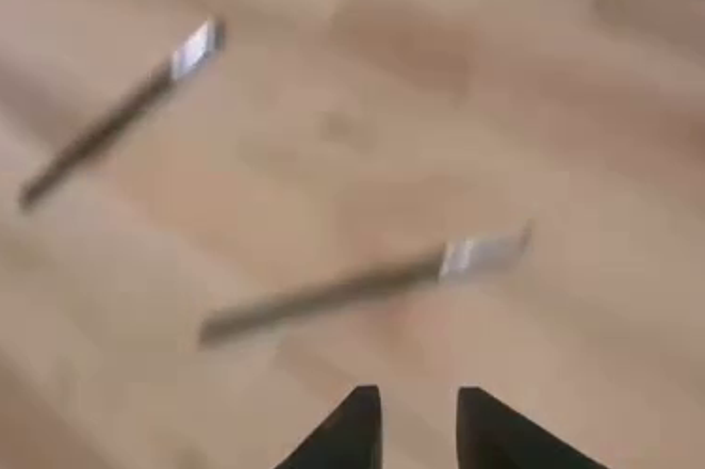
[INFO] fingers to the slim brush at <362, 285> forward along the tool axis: 138 mm
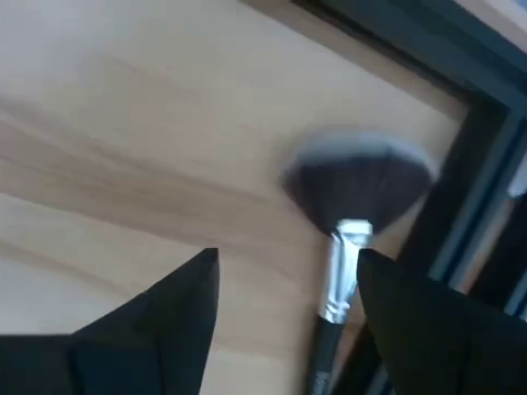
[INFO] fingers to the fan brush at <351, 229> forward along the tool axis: 38 mm
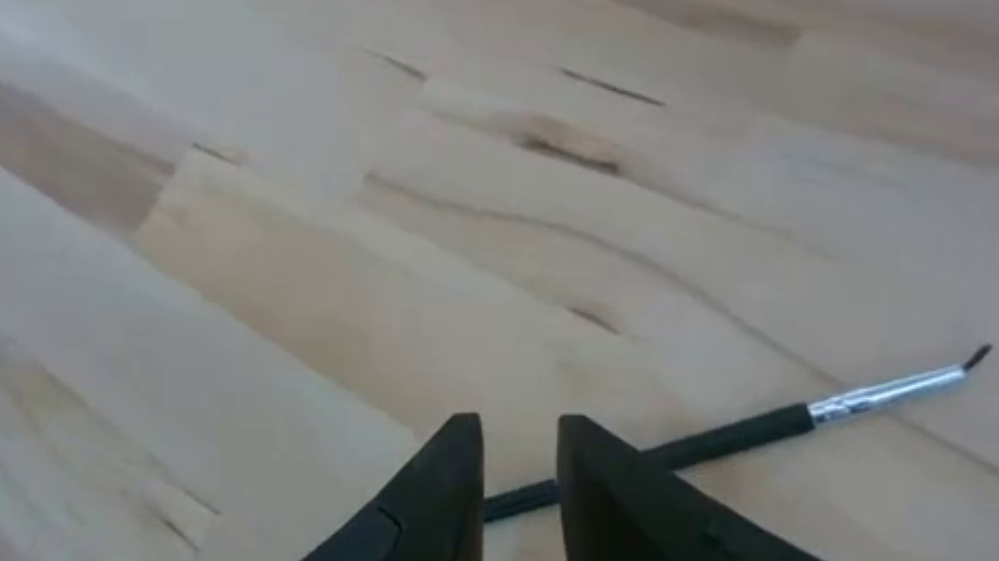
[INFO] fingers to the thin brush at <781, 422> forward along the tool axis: 34 mm
